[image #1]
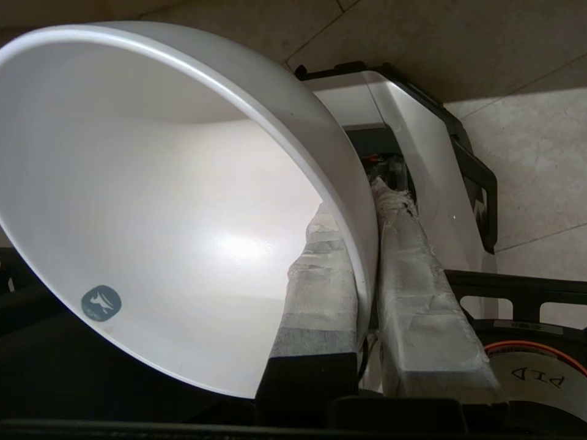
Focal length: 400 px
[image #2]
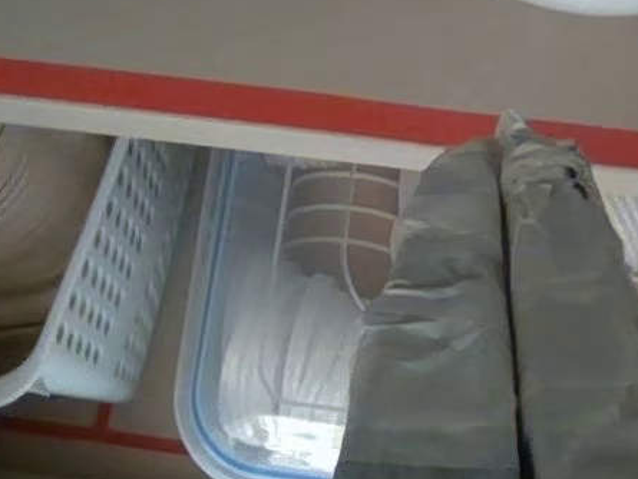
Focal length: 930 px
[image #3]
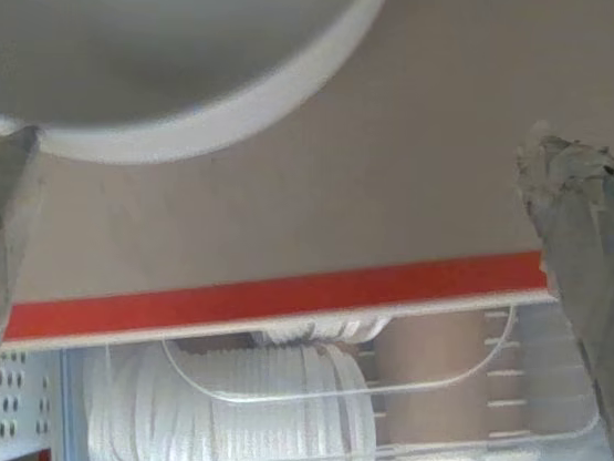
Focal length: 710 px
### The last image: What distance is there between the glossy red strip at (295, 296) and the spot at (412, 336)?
24.4cm

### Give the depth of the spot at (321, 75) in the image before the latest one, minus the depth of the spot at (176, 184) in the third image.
3.5cm

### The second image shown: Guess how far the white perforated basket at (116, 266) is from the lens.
51.3cm

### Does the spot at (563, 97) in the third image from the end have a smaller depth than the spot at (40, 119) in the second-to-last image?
Nope

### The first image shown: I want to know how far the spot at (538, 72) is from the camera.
73.1cm

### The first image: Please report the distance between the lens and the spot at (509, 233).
88.3cm

